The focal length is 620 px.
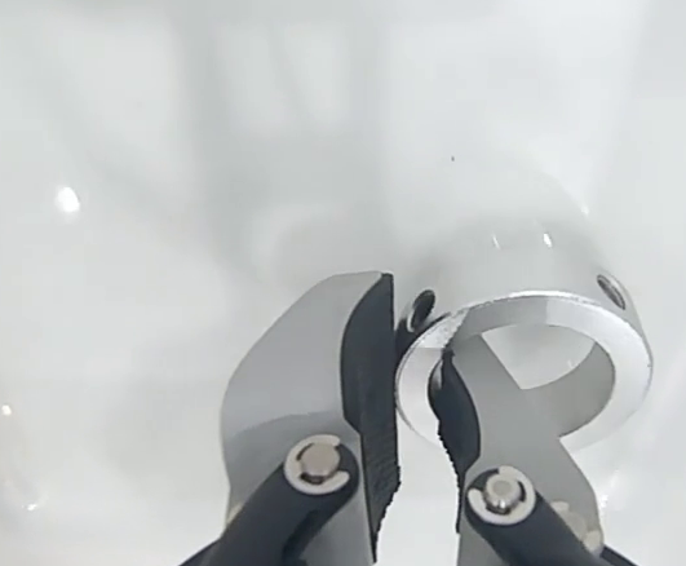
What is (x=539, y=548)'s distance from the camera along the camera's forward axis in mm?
77

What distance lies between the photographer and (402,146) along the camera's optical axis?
11.0 centimetres

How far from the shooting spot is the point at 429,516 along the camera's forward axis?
0.566 ft

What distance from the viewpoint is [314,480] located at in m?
0.09

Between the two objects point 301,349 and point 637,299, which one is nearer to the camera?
point 301,349

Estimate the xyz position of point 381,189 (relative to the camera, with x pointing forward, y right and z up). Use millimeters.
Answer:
(115, 7, 17)

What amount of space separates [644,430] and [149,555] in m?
0.14

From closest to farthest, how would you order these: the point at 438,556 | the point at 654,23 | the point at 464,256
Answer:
the point at 654,23 → the point at 464,256 → the point at 438,556

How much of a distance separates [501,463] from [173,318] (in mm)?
74

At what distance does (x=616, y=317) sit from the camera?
11.0 cm

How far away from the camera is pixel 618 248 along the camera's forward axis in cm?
12.2

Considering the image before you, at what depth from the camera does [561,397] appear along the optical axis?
0.14m

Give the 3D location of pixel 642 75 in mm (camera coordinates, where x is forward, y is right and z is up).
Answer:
(102, 51, 36)

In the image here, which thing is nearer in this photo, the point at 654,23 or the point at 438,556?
the point at 654,23

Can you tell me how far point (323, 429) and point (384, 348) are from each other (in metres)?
0.03

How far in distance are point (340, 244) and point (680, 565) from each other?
178mm

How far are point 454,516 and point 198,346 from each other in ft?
0.30

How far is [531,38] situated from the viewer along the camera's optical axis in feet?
0.33

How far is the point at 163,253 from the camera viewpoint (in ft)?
0.40

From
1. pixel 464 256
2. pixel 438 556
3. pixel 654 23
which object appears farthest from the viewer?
pixel 438 556

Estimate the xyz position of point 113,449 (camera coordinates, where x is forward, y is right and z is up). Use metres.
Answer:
(0.154, -0.056, -0.041)

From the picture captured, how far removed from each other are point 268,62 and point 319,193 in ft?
0.08
